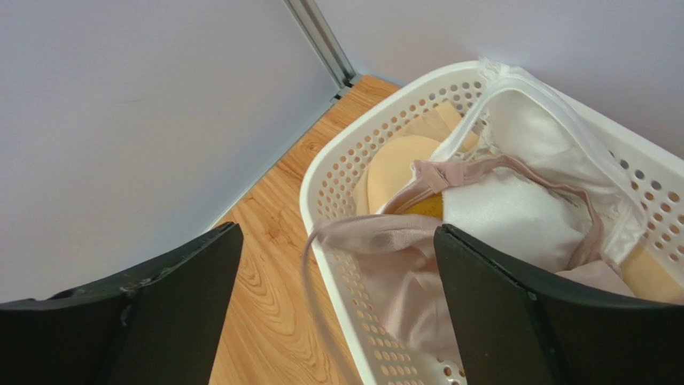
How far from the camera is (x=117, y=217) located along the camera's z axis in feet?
1.70

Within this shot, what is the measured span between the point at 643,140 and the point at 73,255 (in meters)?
0.67

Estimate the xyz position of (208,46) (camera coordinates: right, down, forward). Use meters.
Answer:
(-0.184, -0.207, 0.489)

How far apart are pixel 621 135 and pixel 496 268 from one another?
22.0cm

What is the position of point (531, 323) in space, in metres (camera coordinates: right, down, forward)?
(0.042, 0.029, 0.074)

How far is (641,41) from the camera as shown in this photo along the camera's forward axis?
0.745 ft

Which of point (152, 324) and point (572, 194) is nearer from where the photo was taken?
point (152, 324)

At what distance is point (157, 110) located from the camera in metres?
0.49

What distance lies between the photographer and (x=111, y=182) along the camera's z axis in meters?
0.49

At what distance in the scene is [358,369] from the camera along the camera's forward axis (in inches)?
9.33

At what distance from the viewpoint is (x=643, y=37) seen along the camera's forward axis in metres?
0.22

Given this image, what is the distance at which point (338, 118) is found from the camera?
21.41 inches

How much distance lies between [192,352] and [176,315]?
18 mm

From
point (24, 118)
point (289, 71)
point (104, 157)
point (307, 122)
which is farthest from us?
point (307, 122)

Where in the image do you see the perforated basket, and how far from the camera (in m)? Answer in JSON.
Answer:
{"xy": [353, 136], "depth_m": 0.377}

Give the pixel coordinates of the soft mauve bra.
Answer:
(393,277)

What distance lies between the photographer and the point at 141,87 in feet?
1.52

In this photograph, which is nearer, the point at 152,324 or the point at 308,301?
the point at 152,324

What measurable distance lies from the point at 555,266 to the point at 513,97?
0.13 metres
